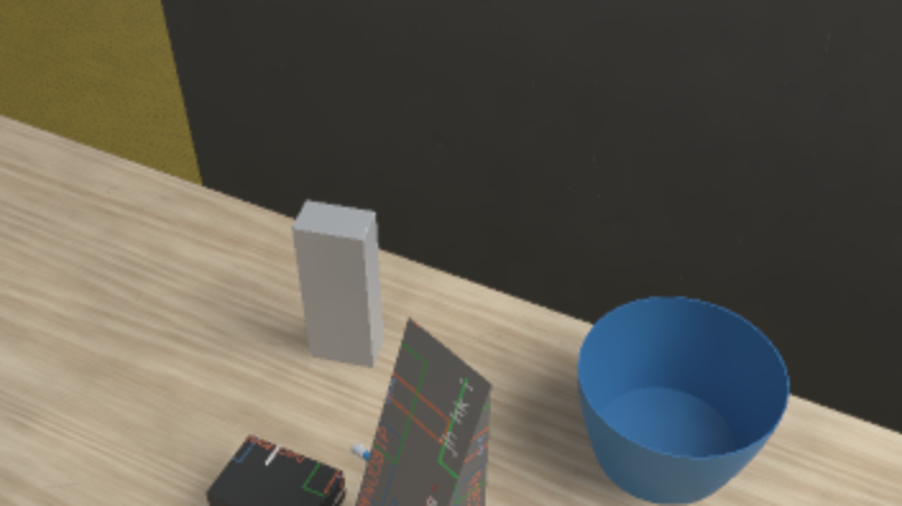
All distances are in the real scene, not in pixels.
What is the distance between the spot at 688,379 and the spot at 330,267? 27.3 cm
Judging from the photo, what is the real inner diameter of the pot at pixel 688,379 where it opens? 13.7 cm
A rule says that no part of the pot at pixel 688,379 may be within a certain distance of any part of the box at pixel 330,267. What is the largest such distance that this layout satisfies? 15.3 cm
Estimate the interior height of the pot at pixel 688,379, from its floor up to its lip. 7.7 cm
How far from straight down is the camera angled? 47 deg
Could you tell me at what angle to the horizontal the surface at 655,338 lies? 77 deg
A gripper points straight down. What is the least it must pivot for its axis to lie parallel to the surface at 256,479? 90 deg
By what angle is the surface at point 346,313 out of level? 90 deg
